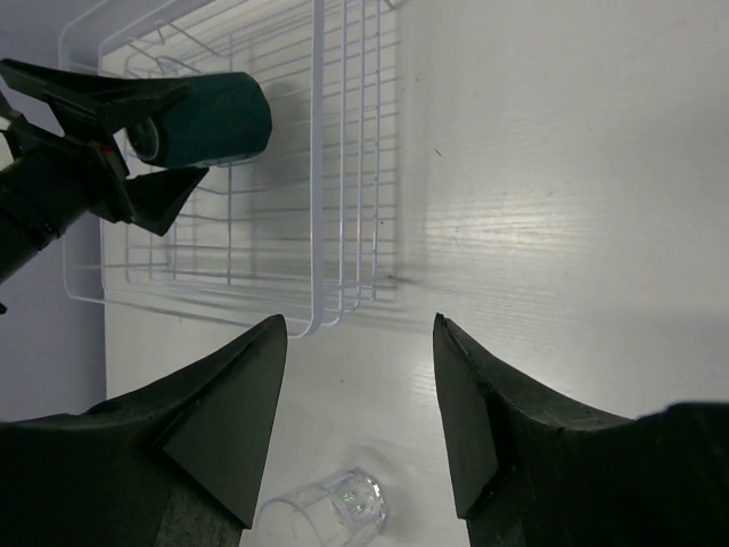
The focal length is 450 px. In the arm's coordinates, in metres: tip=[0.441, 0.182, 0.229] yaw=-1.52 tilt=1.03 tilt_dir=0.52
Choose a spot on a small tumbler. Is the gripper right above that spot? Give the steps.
Small tumbler: at (340, 509)
Where the gripper would land: (547, 295)
Offset right in the image: about -0.188 m
Offset up in the image: about -0.211 m
Image right, in the arm's axes = (cos(yaw), sin(yaw)) = (cos(-1.52), sin(-1.52)) = (0.051, -0.999)
Image up, in the arm's axes = (-sin(yaw), cos(yaw)) = (0.999, 0.051)
Move = offset right * image right + offset up * image up = -0.188 * (0.051, -0.999) + (-0.211) * (0.999, 0.051) = (-0.220, 0.177) m
Target = tip + move = (0.441, 0.182) + (-0.220, 0.177) = (0.221, 0.359) m
Length of the move = sqrt((-0.220)^2 + 0.177^2) = 0.282 m
Lined up (within 0.02 m)? 0.282 >= 0.02, so no
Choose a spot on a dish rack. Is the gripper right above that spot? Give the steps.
Dish rack: at (281, 230)
Where the gripper would land: (547, 295)
Offset right in the image: about -0.270 m
Offset up in the image: about 0.060 m
Image right, in the arm's axes = (cos(yaw), sin(yaw)) = (cos(-1.52), sin(-1.52)) = (0.051, -0.999)
Image up, in the arm's axes = (-sin(yaw), cos(yaw)) = (0.999, 0.051)
Move = offset right * image right + offset up * image up = -0.270 * (0.051, -0.999) + 0.060 * (0.999, 0.051) = (0.046, 0.273) m
Target = tip + move = (0.441, 0.182) + (0.046, 0.273) = (0.487, 0.455) m
Length of the move = sqrt(0.046^2 + 0.273^2) = 0.277 m
Lined up (within 0.02 m)? 0.277 >= 0.02, so no
